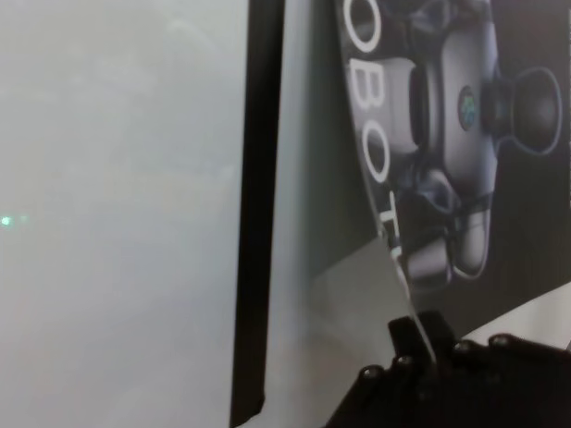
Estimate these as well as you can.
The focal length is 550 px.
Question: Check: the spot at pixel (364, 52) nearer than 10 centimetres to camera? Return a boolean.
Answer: False

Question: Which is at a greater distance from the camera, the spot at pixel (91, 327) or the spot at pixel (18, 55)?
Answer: The spot at pixel (91, 327)

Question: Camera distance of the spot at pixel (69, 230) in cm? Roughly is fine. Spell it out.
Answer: Eleven centimetres

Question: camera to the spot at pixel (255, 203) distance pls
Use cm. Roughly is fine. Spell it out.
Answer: Fifteen centimetres

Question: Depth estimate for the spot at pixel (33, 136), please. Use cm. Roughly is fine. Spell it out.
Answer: Ten centimetres

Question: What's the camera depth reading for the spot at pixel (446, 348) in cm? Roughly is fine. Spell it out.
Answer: Sixteen centimetres

